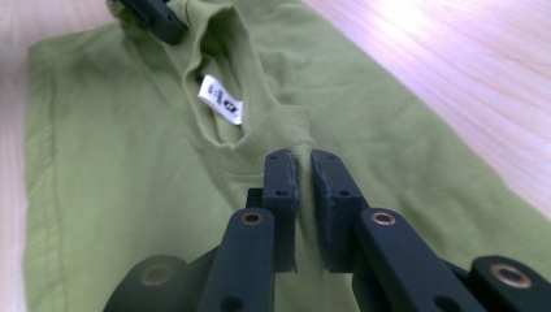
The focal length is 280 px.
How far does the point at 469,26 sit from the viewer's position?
228 millimetres

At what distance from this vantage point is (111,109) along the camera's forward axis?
22.3 centimetres

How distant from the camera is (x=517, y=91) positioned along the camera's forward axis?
0.626 ft

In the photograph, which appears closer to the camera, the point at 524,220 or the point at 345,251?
the point at 345,251

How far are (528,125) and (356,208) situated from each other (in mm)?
173

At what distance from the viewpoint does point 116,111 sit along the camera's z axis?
22.2 centimetres

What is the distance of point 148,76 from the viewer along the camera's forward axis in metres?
0.24

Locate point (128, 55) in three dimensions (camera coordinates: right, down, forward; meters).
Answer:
(-0.133, -0.092, 0.255)

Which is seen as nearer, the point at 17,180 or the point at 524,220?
the point at 524,220

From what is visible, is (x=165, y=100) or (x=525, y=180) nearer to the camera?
(x=525, y=180)

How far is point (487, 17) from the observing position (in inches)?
9.10

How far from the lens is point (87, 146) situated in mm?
206

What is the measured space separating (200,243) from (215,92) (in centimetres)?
9.3

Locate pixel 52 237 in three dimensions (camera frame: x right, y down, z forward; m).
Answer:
(-0.136, 0.050, 0.172)

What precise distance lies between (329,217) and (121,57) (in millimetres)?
257

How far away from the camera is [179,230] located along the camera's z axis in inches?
6.50

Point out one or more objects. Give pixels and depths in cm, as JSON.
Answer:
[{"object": "label", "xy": [221, 99], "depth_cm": 18.2}]

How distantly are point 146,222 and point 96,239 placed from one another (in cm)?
3.1
